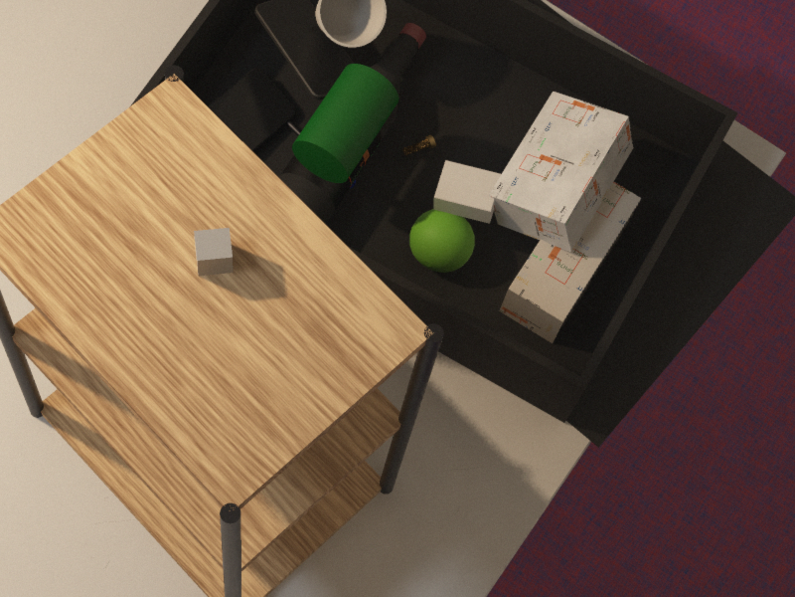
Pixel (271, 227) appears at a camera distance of 1.35 metres.
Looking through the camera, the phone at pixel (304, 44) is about 1.87 metres away.
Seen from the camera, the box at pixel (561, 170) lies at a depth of 1.80 metres.
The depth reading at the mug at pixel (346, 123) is 1.73 metres.
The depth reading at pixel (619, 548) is 2.60 metres.
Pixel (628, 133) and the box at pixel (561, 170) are 0.10 metres apart.
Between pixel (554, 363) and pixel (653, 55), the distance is 1.38 metres.
